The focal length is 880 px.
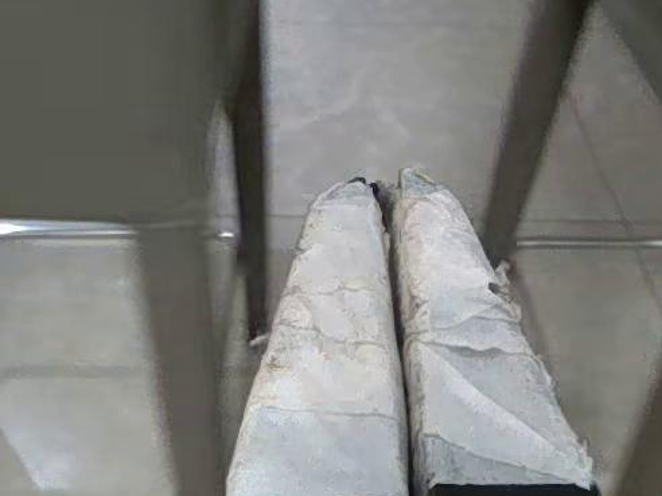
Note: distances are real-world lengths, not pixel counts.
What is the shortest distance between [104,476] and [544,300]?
1.920ft

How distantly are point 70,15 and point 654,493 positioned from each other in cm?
45.7

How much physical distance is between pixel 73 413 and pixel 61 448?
0.150ft

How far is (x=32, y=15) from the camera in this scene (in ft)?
1.131

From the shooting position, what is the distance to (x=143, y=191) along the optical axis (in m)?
0.403

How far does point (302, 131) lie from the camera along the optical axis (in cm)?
140.0

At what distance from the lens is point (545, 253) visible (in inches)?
47.28

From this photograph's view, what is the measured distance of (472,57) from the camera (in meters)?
1.596

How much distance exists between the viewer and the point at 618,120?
1.453m

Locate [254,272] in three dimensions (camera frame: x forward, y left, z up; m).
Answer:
(0.965, 0.085, -0.026)

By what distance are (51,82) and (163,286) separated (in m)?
0.128

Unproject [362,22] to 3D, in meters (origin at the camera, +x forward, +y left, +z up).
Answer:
(1.674, -0.058, 0.430)

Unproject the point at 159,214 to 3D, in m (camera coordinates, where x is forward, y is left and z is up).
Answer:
(0.414, 0.082, 0.016)

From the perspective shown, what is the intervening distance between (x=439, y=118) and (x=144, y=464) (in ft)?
2.556

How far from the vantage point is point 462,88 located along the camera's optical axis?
1517 millimetres

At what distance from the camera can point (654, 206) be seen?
1.295 meters

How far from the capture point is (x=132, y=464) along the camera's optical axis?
0.916 metres
